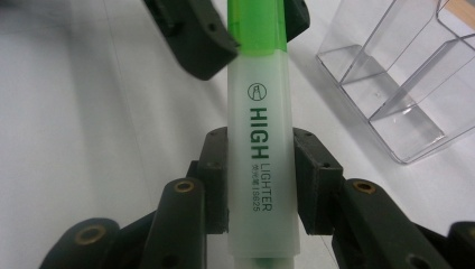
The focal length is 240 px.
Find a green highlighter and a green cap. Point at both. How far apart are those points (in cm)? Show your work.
Green highlighter: at (262, 239), depth ≈ 7.0 cm
Green cap: at (255, 18), depth ≈ 8.2 cm
Offset in the image plane ≈ 6.9 cm
Depth offset = 8.2 − 7.0 = 1.2 cm
Straight-line distance = √(offset in the image plane² + depth offset²) = √(6.9² + 1.2²) = 7.0 cm
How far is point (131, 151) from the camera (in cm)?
16.8
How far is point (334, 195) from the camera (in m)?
0.07
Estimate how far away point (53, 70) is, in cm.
19.6
